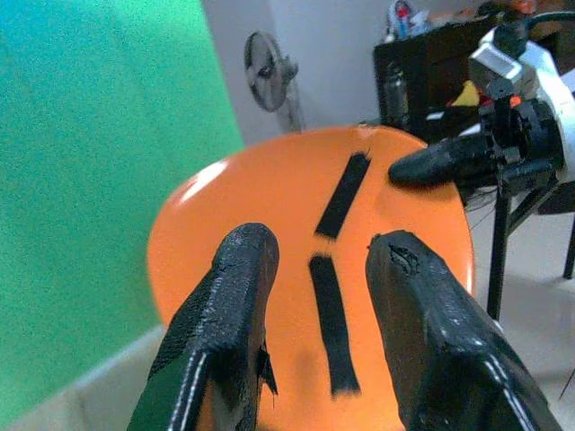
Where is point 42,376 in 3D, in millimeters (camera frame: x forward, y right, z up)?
(347, -234, -155)

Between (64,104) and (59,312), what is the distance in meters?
0.19

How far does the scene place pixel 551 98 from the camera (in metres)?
0.24

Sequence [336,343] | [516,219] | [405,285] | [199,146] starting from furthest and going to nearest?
[516,219] → [199,146] → [336,343] → [405,285]

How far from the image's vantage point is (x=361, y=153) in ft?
0.97

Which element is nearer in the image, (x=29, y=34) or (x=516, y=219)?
(x=29, y=34)

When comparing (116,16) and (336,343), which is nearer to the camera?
(336,343)

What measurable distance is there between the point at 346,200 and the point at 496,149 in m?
0.11

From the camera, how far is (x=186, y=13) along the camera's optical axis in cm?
35.3

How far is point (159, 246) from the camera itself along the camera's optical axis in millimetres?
268

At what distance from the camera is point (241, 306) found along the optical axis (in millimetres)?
64

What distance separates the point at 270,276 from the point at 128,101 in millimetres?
317

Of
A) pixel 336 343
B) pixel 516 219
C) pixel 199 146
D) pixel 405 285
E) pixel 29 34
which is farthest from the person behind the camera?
pixel 516 219

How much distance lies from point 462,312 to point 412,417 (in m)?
0.02

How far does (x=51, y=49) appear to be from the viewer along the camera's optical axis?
0.30 m

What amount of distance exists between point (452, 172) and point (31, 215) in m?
0.34

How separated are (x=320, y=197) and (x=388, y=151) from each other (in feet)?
0.21

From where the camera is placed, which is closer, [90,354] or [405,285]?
[405,285]

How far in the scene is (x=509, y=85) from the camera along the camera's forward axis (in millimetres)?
251

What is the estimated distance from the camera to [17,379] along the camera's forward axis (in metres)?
0.33

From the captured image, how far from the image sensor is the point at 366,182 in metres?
0.28

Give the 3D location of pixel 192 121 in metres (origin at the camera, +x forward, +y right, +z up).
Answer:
(0.386, -0.102, 0.097)

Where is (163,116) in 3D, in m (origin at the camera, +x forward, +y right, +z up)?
(0.366, -0.125, 0.097)
